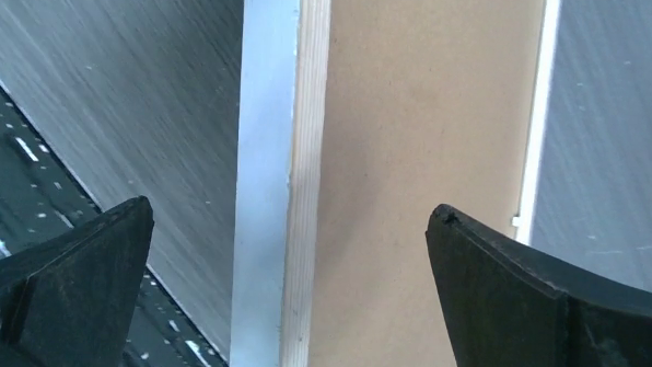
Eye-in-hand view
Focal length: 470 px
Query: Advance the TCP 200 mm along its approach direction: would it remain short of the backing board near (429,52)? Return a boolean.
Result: false
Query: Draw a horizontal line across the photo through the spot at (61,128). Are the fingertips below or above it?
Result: In the photo, the fingertips are below the spot at (61,128).
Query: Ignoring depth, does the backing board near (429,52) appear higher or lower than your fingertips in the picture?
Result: In the picture, the backing board near (429,52) appears higher than the fingertips.
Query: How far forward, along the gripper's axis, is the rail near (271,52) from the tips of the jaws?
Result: Looks like 23 mm.
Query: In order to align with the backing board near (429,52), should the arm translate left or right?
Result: Easy: right.
